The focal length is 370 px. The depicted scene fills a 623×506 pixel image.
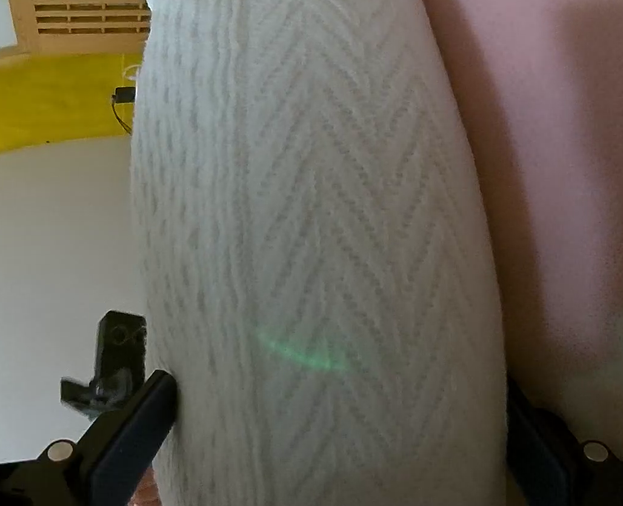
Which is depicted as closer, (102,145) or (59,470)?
(59,470)

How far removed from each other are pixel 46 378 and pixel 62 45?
47.97 inches

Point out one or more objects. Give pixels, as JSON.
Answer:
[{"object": "sweater", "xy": [316, 231]}]

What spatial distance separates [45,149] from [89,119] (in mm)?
294

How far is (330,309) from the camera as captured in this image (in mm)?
73

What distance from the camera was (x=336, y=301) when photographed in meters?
0.073

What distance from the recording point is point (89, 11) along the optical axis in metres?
0.746

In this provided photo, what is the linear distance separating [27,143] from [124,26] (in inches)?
32.13

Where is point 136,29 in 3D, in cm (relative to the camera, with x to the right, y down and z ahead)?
(-52.7, -66.9, 87.1)

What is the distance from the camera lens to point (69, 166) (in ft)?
4.422

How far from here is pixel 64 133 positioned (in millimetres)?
1288

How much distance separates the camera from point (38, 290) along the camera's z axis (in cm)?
120.2

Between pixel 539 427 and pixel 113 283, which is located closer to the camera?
pixel 539 427

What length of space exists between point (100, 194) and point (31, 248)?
0.387 meters

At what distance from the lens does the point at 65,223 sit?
51.28 inches

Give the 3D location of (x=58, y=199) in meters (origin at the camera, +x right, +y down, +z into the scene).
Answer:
(-1.078, -0.235, 1.304)

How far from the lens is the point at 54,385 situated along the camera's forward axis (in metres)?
1.159
